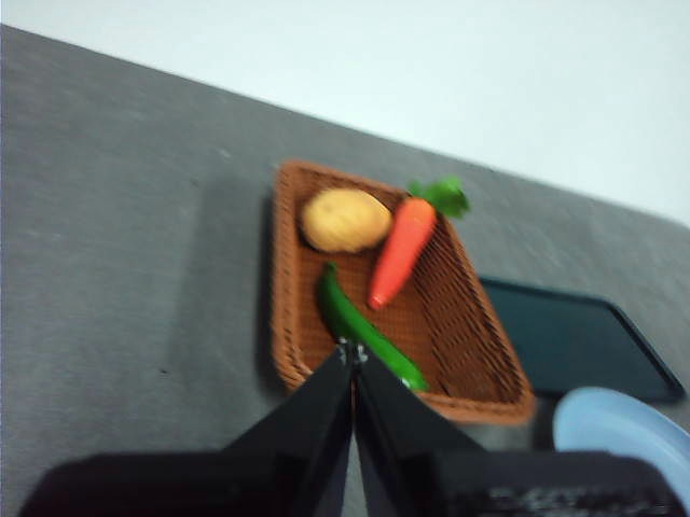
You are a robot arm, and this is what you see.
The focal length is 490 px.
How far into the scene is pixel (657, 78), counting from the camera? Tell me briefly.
About 30.8 in from the camera.

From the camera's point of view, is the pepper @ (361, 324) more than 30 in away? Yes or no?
No

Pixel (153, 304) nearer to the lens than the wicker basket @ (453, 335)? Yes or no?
Yes

